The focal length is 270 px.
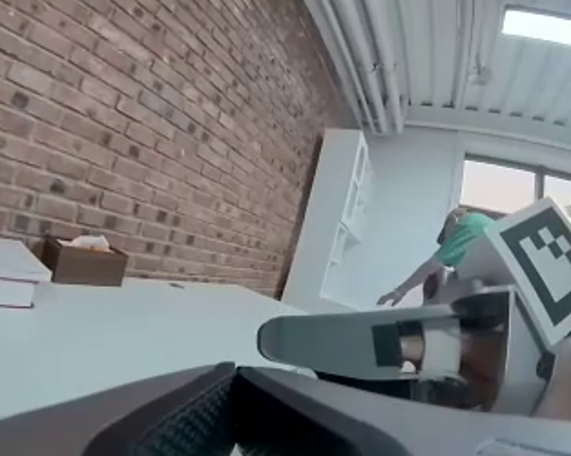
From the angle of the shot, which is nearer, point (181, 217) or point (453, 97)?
point (181, 217)

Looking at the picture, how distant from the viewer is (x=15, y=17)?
367mm

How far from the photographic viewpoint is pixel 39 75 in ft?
1.53

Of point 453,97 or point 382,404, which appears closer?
point 382,404

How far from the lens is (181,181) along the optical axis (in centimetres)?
98.2

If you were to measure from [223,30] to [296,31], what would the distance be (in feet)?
2.38

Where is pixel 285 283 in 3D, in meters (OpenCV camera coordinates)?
(0.005, 0.424, 2.082)

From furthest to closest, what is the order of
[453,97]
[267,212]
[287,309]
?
[453,97]
[267,212]
[287,309]

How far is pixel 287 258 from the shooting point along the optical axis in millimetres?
2017

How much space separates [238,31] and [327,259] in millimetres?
1407

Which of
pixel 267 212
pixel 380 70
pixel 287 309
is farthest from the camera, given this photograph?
pixel 380 70

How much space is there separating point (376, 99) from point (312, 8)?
3.574 ft

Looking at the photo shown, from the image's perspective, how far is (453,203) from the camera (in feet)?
9.12

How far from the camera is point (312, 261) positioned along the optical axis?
1.86 metres

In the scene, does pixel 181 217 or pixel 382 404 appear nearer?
pixel 382 404

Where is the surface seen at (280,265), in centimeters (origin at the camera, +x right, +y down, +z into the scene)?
(-3.5, 26.2, 192.0)

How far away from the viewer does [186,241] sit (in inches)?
42.18

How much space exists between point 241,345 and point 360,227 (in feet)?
7.04

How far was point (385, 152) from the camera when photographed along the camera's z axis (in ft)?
10.18

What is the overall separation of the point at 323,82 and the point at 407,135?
5.017 ft

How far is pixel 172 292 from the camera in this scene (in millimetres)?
832

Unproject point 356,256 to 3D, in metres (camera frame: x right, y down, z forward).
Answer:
(0.777, 0.304, 3.008)

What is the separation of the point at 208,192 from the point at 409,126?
2817 mm
